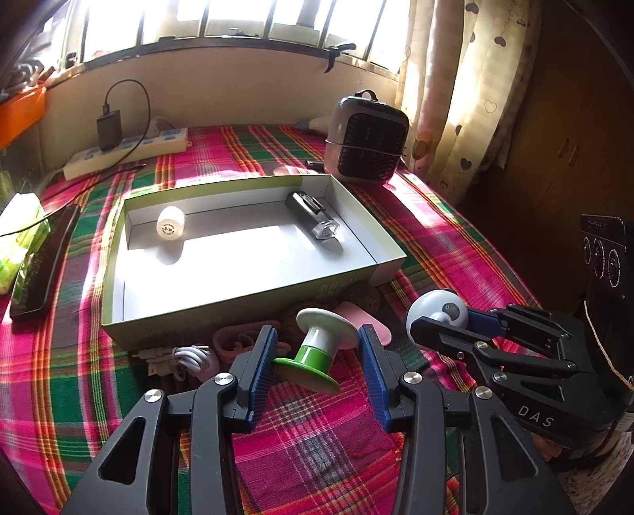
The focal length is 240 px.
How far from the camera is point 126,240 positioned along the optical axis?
183mm

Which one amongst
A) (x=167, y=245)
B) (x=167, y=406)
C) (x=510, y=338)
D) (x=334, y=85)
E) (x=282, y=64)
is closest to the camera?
(x=167, y=406)

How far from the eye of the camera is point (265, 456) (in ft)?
0.370

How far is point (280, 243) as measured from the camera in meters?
0.235

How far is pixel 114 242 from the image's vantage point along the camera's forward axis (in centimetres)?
15.0

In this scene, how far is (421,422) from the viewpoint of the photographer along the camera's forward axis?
55 mm

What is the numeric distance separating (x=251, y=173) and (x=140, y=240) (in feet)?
0.604

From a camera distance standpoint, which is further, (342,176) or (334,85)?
(334,85)

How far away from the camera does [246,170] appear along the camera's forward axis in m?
0.326

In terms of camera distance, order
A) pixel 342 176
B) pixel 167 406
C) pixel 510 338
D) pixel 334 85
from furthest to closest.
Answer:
pixel 334 85, pixel 342 176, pixel 510 338, pixel 167 406

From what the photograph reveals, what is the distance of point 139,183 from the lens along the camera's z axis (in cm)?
25.8

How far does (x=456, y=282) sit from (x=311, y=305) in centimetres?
19.4

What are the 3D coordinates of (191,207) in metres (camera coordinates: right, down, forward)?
(-0.133, -0.066, 0.229)

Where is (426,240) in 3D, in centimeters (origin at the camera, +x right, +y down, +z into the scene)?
(14.7, -3.8, 30.4)

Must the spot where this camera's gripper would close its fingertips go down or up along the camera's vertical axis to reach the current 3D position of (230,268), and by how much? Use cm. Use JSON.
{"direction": "up", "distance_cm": 3.5}

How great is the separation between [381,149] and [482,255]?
22.7cm

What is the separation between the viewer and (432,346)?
13.7 centimetres

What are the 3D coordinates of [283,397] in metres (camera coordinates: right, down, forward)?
(-0.021, 0.083, 0.142)

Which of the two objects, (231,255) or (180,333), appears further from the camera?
(231,255)

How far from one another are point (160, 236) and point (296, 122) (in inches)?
19.06

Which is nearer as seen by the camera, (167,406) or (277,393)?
(167,406)

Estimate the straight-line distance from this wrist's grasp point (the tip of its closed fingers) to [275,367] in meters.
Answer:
0.036

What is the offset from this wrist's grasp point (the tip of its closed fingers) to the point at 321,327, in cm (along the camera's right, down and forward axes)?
(0.2, -0.7, -1.9)

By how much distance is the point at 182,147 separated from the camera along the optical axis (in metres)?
0.333

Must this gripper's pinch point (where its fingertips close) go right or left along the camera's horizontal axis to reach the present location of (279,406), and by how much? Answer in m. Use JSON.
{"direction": "left", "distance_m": 0.024}

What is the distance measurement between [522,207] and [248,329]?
1.070 meters

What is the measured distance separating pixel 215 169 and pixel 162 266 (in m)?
0.185
